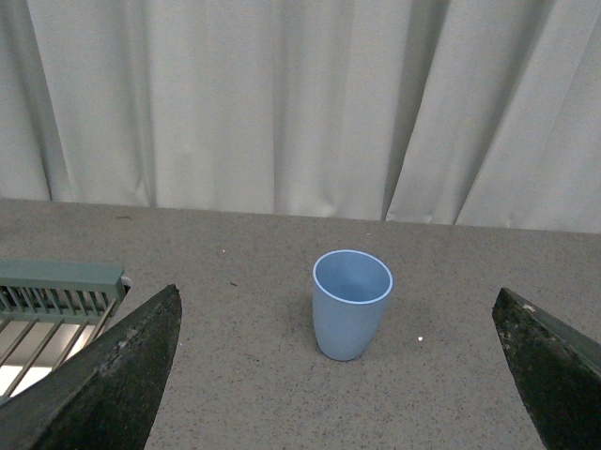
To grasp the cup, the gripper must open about 7 centimetres.
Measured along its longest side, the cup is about 12 centimetres.
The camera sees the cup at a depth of 42 centimetres.
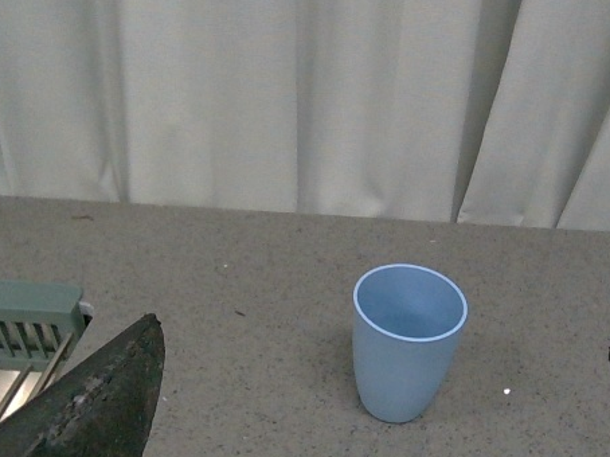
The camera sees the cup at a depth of 42 centimetres.
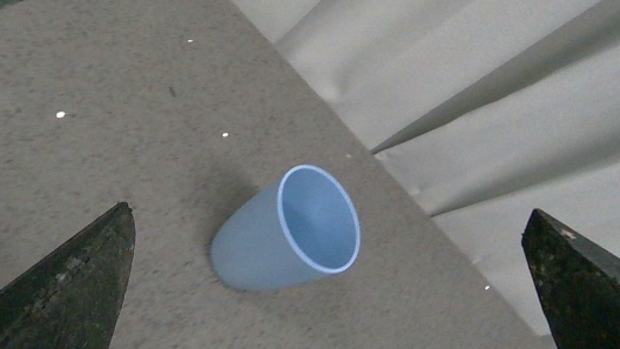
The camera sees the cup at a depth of 38 centimetres.
